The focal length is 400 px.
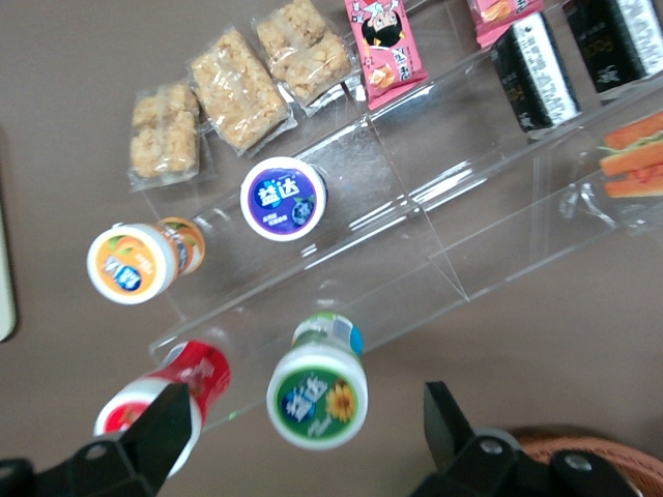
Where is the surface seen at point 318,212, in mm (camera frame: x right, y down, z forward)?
(-11, -24, 259)

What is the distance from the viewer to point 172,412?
0.12 meters

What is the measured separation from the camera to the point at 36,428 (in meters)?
0.49

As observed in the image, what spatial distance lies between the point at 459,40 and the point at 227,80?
0.755 feet

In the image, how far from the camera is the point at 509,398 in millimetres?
445

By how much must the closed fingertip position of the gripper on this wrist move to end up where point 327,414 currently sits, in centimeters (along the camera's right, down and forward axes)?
(0.5, 3.5, 5.7)

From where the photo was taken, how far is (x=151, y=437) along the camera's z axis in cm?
10.9

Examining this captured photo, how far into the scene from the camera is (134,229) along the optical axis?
0.27 metres

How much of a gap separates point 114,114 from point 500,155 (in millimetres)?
411

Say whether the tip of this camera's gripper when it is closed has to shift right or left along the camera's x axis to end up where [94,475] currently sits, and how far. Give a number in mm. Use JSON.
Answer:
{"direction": "left", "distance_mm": 44}

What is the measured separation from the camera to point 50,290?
0.46 meters

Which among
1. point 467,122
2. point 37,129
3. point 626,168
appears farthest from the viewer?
point 37,129

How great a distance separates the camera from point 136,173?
37.8 cm

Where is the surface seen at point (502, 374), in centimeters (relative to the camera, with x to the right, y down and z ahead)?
(18.5, 13.9, 44.1)

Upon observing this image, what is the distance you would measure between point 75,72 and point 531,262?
0.52 meters

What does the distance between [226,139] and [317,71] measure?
106mm

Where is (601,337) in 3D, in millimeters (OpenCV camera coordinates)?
(288, 95, 429)

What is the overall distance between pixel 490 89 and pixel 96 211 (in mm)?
441

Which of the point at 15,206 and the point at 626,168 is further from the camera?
the point at 15,206

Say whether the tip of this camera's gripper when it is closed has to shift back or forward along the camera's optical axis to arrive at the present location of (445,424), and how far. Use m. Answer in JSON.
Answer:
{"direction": "back", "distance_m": 0.047}

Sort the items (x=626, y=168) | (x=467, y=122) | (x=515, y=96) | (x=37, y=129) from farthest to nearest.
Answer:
(x=37, y=129) → (x=467, y=122) → (x=515, y=96) → (x=626, y=168)

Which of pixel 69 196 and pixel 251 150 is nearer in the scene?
pixel 251 150

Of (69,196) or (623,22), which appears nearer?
(623,22)

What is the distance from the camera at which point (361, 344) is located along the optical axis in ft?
0.92

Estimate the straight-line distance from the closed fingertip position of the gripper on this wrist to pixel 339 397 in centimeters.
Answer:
6.2

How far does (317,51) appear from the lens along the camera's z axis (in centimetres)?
35.5

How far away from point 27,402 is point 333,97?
1.675ft
